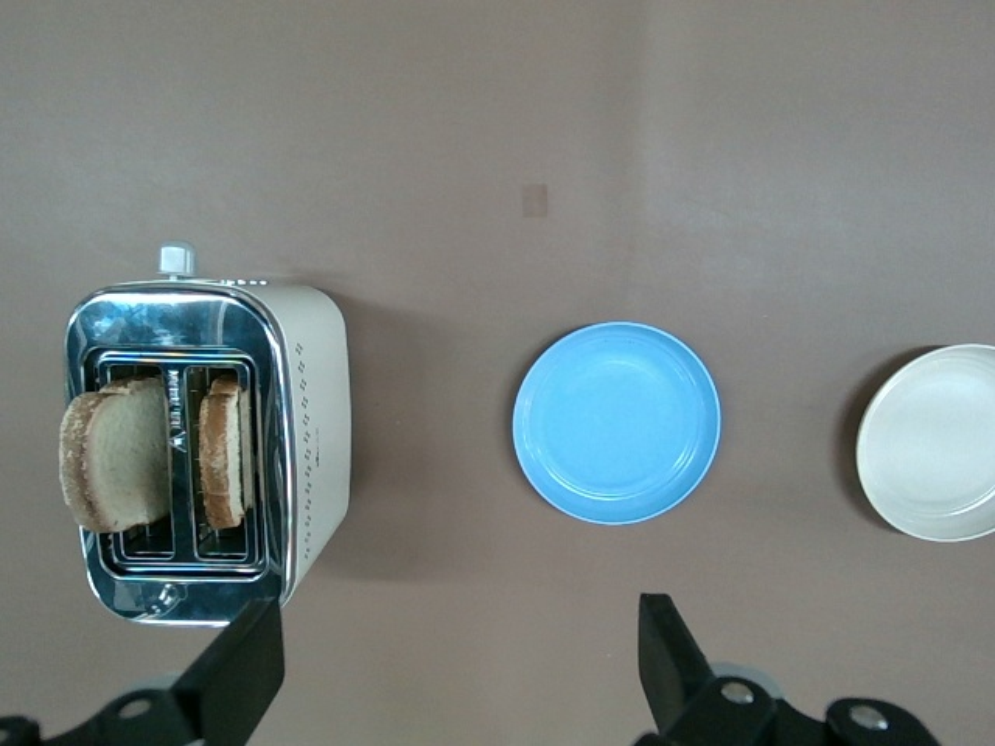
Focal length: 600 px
With the gripper as reference, the bread seen at (112, 434) sits to the left.
With the gripper as reference, the blue plate seen at (616, 423) sits to the right.
With the gripper as reference, the toaster seen at (178, 327) sits to the left.
Only counting the approach direction, the toaster seen at (178, 327) is forward of the fingertip plane by 24.2 cm.
The along-axis distance from the fingertips to the blue plate seen at (616, 423) works out to 42.7 cm.
The bread seen at (112, 434) lies ahead of the gripper tips, along the gripper axis, by 22.5 cm.
